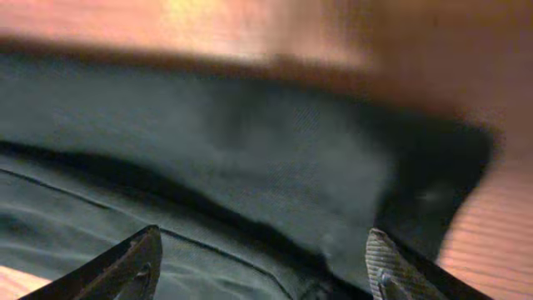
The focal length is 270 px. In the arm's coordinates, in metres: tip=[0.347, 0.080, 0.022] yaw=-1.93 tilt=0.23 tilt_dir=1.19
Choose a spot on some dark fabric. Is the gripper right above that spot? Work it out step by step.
Dark fabric: pixel (298, 166)
Spot straight below the gripper: (280, 195)
Offset right in the picture ≈ 0.008 m
Offset up in the picture ≈ 0.017 m
Picture right, in the arm's axes = (cos(yaw), sin(yaw)) = (cos(-1.93), sin(-1.93)) = (-0.352, -0.936)
Picture up, in the arm's axes = (-sin(yaw), cos(yaw)) = (0.936, -0.352)
Move = offset right · picture right + offset up · picture up = 0.008 · (-0.352, -0.936) + 0.017 · (0.936, -0.352) = (0.013, -0.013) m
Target = tip + move = (0.347, 0.080) + (0.013, -0.013) = (0.360, 0.067) m
Distance to move = √(0.013² + (-0.013)²) = 0.018 m
Lined up (within 0.02 m)? 0.018 < 0.02, so yes
